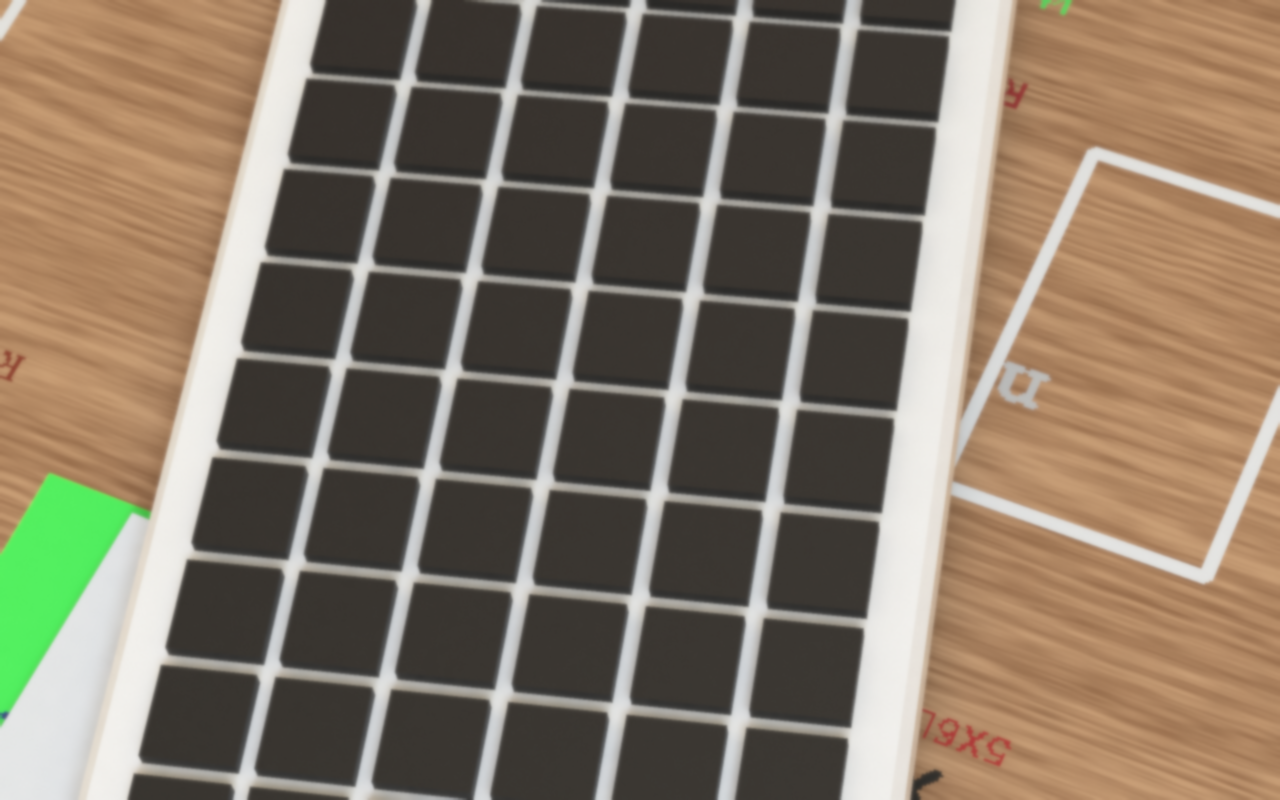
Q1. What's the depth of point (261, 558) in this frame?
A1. around 0.575 meters

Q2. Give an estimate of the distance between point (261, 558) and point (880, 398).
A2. around 0.104 meters

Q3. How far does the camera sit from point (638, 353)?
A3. around 0.583 meters

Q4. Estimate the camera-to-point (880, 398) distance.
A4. around 0.574 meters

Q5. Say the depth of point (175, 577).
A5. around 0.575 meters

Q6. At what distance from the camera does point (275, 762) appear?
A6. around 0.553 meters

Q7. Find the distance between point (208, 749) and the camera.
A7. around 0.555 meters

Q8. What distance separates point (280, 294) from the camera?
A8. around 0.596 meters

